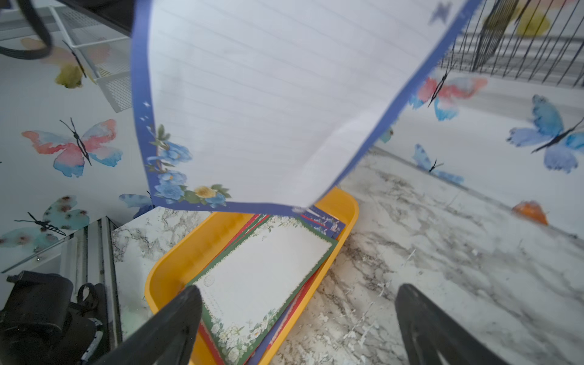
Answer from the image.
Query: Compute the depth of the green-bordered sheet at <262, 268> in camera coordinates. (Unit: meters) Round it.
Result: 0.40
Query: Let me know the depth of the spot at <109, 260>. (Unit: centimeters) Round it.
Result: 45
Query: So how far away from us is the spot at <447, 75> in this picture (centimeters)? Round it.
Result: 44
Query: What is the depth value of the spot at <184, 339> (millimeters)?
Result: 84
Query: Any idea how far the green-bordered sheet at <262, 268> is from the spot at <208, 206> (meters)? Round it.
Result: 0.27
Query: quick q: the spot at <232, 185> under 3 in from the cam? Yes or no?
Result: no
